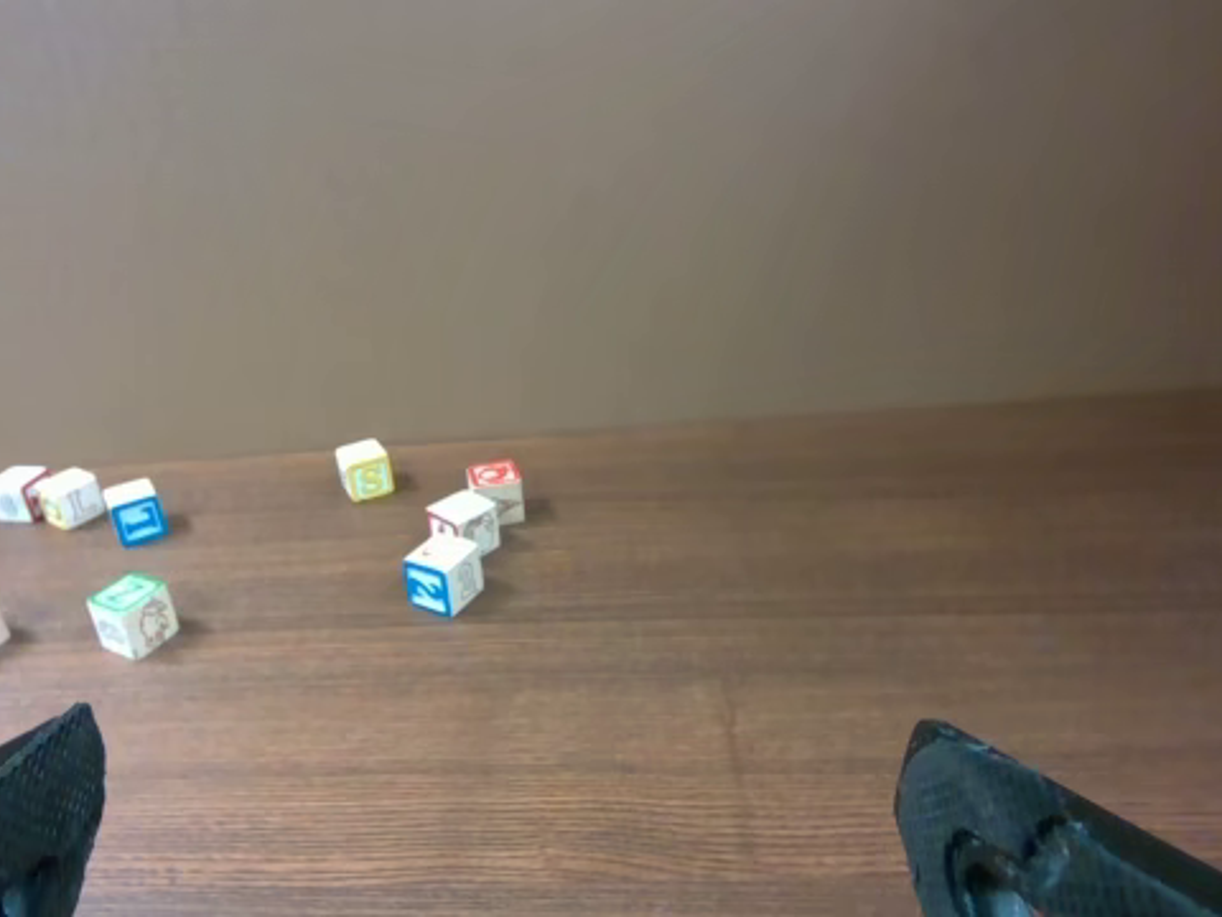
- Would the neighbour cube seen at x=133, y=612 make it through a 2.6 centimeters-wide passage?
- no
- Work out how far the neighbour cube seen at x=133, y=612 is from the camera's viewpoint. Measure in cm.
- approx. 42.2 centimeters
